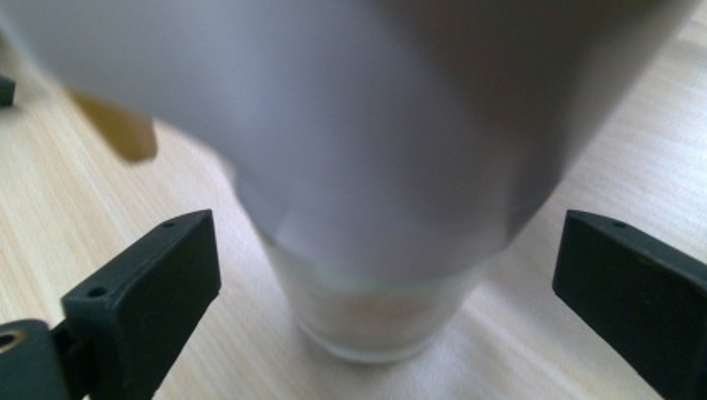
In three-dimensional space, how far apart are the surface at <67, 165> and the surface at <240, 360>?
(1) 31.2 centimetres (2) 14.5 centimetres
2
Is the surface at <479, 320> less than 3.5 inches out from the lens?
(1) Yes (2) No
2
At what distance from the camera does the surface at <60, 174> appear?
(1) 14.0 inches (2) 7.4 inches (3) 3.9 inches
2
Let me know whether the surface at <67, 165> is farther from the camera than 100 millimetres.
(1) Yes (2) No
1
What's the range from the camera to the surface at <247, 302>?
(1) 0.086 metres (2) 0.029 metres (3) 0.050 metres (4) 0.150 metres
4
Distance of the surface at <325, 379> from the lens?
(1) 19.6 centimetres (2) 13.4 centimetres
2
